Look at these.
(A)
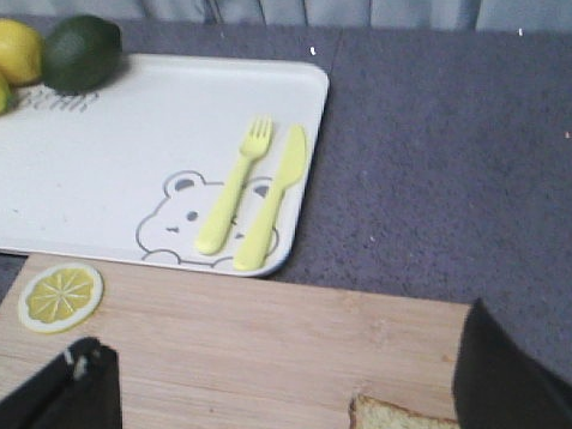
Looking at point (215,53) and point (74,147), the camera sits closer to point (74,147).
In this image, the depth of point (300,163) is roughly 508 mm.
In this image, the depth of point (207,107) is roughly 576 mm.
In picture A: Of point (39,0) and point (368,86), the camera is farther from point (39,0).
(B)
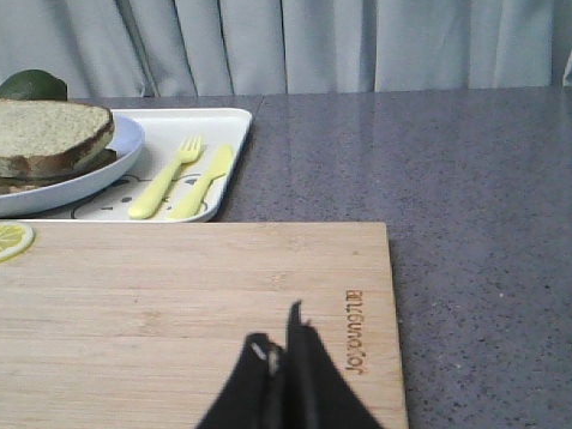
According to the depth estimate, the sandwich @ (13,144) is 488 mm from the camera.
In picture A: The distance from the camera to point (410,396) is 361 mm.
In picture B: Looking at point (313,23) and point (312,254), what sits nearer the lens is point (312,254).
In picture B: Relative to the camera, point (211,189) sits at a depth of 523 mm.
